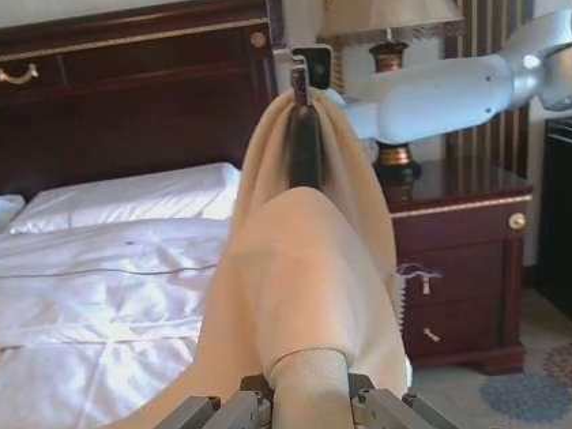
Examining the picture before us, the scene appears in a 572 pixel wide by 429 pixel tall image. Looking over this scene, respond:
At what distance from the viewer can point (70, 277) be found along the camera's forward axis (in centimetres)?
104.6

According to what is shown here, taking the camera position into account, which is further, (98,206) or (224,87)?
(224,87)

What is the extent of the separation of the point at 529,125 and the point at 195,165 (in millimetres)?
1205

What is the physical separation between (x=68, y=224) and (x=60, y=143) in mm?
520

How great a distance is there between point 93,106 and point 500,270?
4.616 feet

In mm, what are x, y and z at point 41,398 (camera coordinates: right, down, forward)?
(-357, 267, 750)

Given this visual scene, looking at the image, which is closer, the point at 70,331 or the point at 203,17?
the point at 70,331

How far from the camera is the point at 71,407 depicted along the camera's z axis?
28.44 inches

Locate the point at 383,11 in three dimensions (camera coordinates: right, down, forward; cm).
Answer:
(26.1, -54.5, 150.4)

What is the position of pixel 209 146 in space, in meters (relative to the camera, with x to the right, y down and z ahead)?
(-0.270, -0.235, 1.897)

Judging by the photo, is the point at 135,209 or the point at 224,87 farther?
the point at 224,87

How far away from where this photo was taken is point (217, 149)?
1.90m

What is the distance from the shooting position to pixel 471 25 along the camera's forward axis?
1.87 meters

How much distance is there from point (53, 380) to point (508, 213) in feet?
4.01

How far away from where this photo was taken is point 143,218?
4.387ft

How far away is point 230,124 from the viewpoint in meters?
1.88

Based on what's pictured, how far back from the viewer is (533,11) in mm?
1880

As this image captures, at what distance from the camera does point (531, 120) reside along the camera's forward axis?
77.87 inches

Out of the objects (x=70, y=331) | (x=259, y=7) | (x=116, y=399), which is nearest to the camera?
(x=116, y=399)

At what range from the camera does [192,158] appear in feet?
6.26

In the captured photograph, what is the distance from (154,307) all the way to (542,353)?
1342 millimetres

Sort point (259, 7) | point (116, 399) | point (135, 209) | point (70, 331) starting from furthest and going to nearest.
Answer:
point (259, 7) → point (135, 209) → point (70, 331) → point (116, 399)

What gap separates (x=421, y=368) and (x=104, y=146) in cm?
129.9
